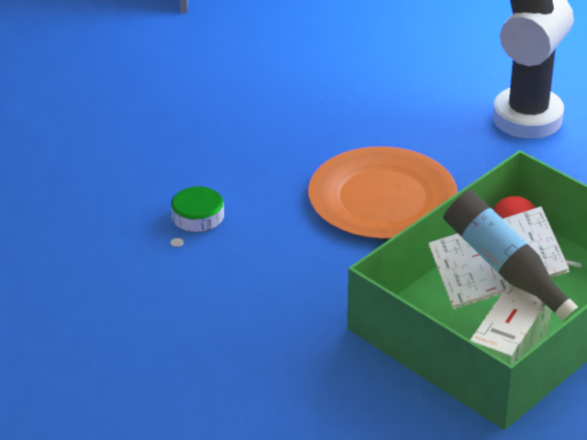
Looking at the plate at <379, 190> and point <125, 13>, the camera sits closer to the plate at <379, 190>.
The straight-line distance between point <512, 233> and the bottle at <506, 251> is 0.03 meters.
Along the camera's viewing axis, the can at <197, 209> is 2.57 meters out.
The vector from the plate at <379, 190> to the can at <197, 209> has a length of 0.31 meters.
